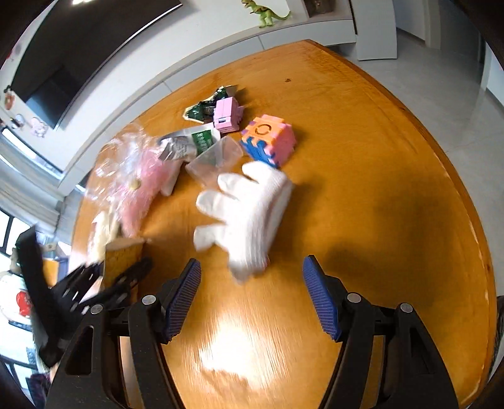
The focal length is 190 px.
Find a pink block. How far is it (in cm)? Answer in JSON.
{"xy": [227, 114], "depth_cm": 21.8}
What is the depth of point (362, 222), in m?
0.143
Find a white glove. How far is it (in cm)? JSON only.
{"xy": [249, 207], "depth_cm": 16.1}
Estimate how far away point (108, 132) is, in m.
1.029
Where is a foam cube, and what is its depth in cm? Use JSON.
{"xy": [269, 138], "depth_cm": 16.4}
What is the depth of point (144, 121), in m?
0.412
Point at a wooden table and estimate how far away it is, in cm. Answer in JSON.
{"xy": [378, 195], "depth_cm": 14.6}
